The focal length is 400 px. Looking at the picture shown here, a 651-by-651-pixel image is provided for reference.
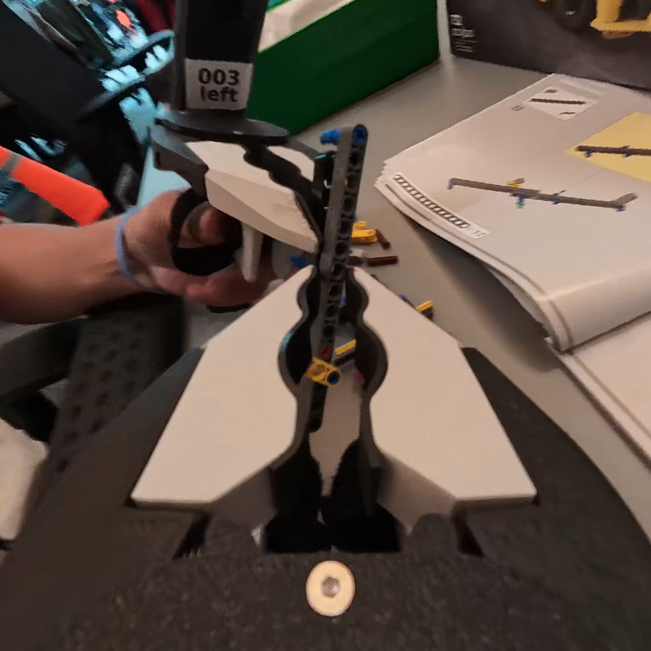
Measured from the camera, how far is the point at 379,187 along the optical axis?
36.5 cm

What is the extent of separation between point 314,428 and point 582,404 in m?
0.13

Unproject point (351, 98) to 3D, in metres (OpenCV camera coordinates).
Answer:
(0.034, -0.288, 0.492)

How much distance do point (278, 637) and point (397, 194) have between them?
1.138 feet

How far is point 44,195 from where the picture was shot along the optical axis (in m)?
2.19

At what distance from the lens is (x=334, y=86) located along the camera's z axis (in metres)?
0.47

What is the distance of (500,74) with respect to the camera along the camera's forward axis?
1.333ft

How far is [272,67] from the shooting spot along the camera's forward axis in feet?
1.43

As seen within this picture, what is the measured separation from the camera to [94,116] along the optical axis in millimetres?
1094

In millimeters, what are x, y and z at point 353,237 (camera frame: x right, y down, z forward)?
(25, -74, 328)

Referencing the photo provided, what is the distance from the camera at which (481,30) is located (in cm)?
41.1

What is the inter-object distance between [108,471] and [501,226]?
0.27 metres

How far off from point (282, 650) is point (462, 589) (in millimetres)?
22

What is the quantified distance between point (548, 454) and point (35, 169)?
8.966ft

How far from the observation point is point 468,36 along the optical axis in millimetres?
431

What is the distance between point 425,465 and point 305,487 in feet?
0.56

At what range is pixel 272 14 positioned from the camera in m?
0.42

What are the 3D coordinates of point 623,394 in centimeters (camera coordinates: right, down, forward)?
(14.2, 3.2, 18.6)
